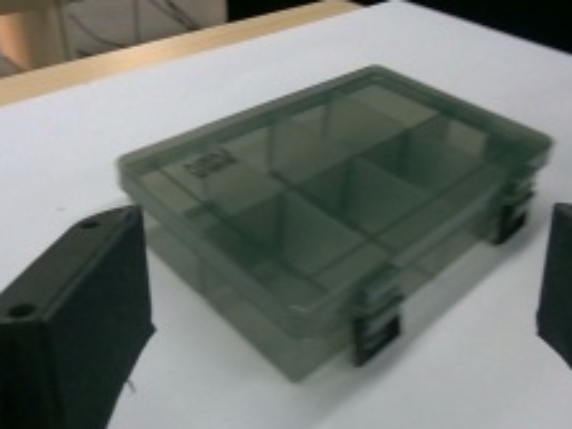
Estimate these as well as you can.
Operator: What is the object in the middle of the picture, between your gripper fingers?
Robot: It is a translucent green plastic storage box with compartments.
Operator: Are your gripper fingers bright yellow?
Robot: No, my gripper fingers are black.
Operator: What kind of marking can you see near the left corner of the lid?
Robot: Dark printed or embossed lettering
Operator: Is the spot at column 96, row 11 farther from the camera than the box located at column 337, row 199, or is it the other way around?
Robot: spot at column 96, row 11
